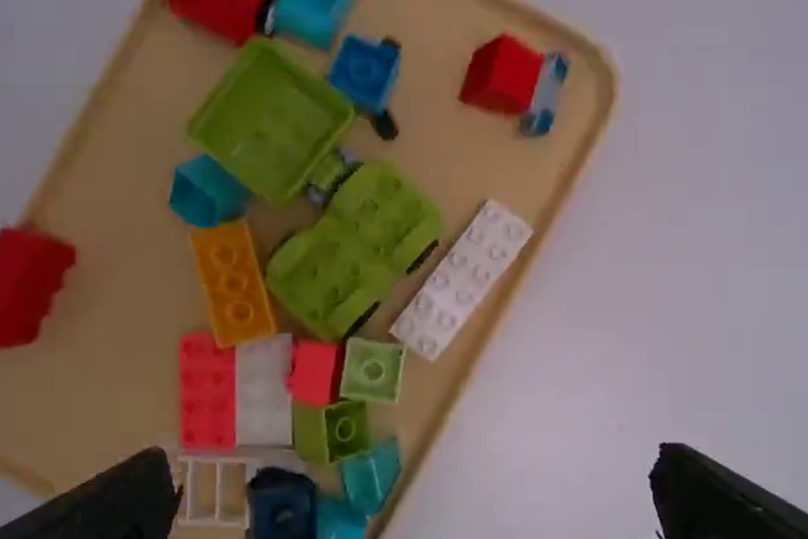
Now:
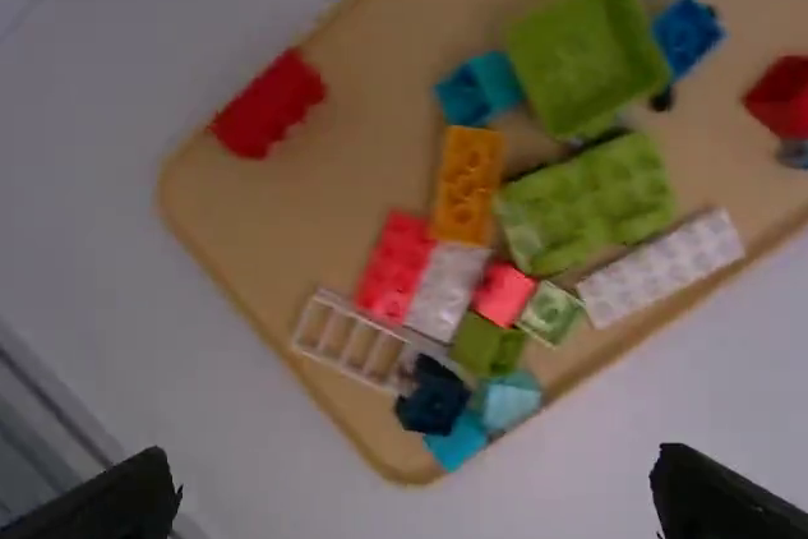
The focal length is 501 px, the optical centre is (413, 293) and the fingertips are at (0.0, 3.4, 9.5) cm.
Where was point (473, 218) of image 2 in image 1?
[251, 310]
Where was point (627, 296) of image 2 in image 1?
[444, 319]
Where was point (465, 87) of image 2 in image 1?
[190, 193]
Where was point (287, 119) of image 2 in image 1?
[47, 290]
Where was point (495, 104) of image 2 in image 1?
[216, 196]
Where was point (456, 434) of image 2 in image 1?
[335, 537]
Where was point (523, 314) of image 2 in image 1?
[344, 382]
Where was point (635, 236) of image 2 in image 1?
[413, 258]
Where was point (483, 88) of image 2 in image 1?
[201, 188]
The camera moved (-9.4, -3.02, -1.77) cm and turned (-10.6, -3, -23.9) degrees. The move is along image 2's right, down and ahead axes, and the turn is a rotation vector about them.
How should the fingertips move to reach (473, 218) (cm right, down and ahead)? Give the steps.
Match in image 1: (251, 310)
Lens distortion: small
Without the rotation = (251, 310) rotated by (10.6, 3, 23.9) degrees = (302, 157)
Shift in x = 302 − 473 = -171 px
Pixels from centre = 302 − 413 = -111 px
Depth = (focal length × move right − pixels from centre × move ahead) / shift = (501 × (-9.4) − (-111) × (-1.77)) / (-171) = (-4709.4 − 196.47) / (-171) = -4905.87 / (-171) = 28.7 cm
Right of the camera = (x − centre x) × depth / focal length = (473 − 413) × 28.7 / 501 = 3.4 cm
Down from the camera = (y − centre y) × depth / focal length = (218 − 293) × 28.7 / 501 = -4.3 cm
Offset = (right, down, depth) − fingertips = (3.4, -4.3, 28.7) − (0.0, 3.4, 9.5) = (3.4, -7.7, 19.2) cm
Between the fingers? no
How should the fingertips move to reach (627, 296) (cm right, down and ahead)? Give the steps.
Match in image 1: (444, 319)
Lens distortion: small
Without the rotation = (444, 319) rotated by (10.6, 3, 23.9) degrees = (476, 244)
Shift in x = 476 − 627 = -151 px
Pixels from centre = 476 − 413 = 63 px
Depth = (focal length × move right − pixels from centre × move ahead) / shift = (501 × (-9.4) − 63 × (-1.77)) / (-151) = (-4709.4 − (-111.51)) / (-151) = -4597.89 / (-151) = 30.4 cm
Right of the camera = (x − centre x) × depth / focal length = (627 − 413) × 30.4 / 501 = 13.0 cm
Down from the camera = (y − centre y) × depth / focal length = (296 − 293) × 30.4 / 501 = 0.2 cm
Offset = (right, down, depth) − fingertips = (13.0, 0.2, 30.4) − (0.0, 3.4, 9.5) = (13.0, -3.2, 20.9) cm
Between the fingers? no
